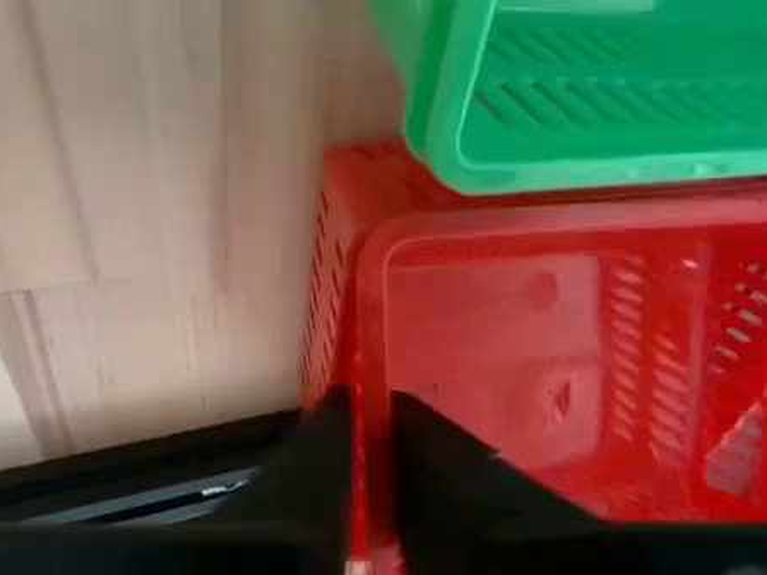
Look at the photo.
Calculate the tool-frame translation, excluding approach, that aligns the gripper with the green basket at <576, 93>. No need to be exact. Move 0.04 m to the right and 0.06 m up.
